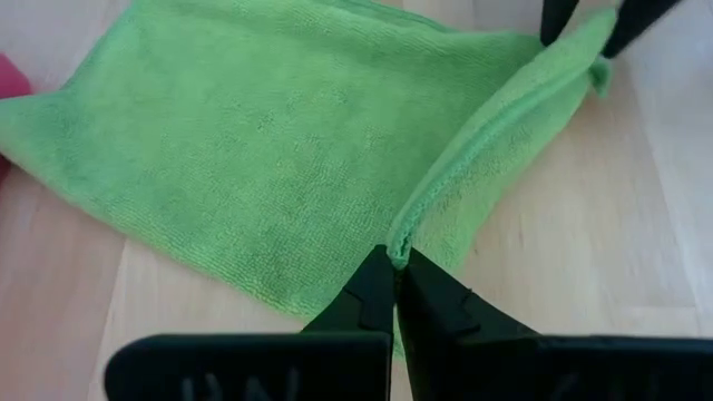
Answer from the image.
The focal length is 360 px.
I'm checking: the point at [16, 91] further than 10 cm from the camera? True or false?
true

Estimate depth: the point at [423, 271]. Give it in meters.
It's about 0.087 m away.

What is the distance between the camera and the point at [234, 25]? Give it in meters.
Maybe 0.218 m.

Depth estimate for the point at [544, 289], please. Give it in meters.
I'd say 0.177 m.

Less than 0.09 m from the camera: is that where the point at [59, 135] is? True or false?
false

